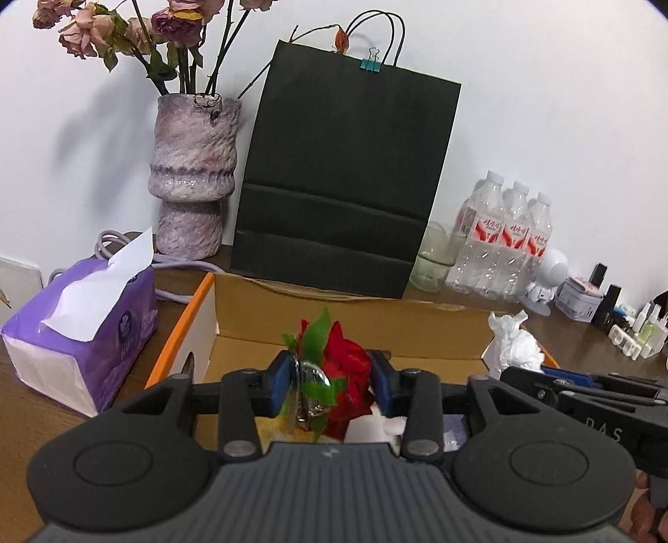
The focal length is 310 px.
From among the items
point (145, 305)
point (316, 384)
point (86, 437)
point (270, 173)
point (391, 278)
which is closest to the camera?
point (86, 437)

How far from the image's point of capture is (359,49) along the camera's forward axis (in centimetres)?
39.8

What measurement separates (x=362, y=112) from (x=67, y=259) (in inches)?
27.41

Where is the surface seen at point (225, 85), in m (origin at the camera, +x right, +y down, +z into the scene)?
(-0.172, -0.317, 0.413)

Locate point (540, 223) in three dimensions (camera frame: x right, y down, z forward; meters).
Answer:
(0.397, -0.108, 0.489)

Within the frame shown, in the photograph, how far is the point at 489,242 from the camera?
0.493 metres

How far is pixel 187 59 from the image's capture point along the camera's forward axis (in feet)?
0.961

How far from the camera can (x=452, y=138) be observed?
1.533 ft

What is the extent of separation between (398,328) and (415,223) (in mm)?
166

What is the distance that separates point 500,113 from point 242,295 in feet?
1.715

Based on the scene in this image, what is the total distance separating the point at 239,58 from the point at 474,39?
0.402m

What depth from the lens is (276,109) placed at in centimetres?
34.5

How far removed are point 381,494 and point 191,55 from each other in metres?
0.464

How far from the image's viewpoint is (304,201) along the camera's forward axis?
396mm

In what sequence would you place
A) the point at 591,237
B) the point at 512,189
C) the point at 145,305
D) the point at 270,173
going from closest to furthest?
1. the point at 145,305
2. the point at 270,173
3. the point at 512,189
4. the point at 591,237

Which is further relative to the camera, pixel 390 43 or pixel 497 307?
pixel 497 307

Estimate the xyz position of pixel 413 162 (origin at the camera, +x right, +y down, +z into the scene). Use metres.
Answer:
(0.106, -0.154, 0.377)

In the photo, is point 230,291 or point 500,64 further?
point 500,64

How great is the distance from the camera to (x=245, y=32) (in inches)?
14.67

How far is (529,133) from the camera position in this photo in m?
0.455

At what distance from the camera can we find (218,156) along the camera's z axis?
374mm

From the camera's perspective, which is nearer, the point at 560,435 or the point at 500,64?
the point at 560,435

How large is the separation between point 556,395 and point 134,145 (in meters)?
0.657
